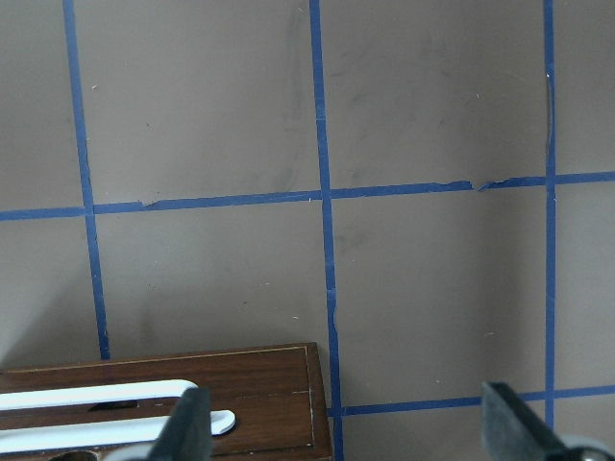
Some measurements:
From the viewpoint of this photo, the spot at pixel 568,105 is 45.6 cm away.
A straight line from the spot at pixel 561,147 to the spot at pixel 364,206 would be 21.3 cm long.
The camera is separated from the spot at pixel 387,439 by 49.3 cm.
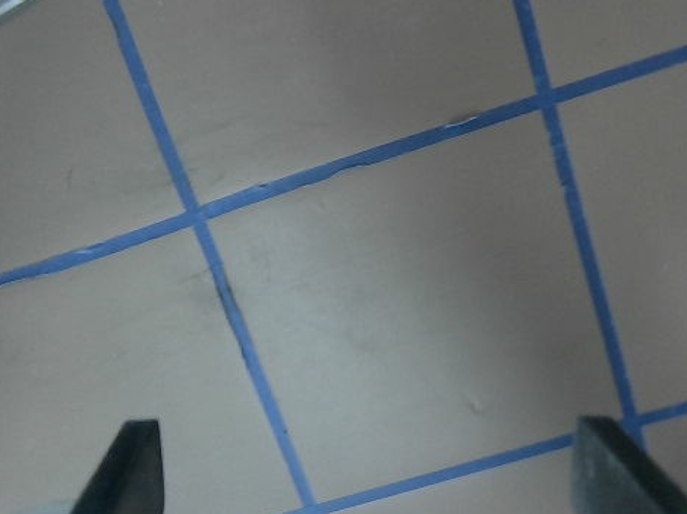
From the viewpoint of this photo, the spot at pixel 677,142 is 44.5 cm away.
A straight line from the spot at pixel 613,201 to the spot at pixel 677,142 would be 5.3 cm long.
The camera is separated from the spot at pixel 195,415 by 48.8 cm.
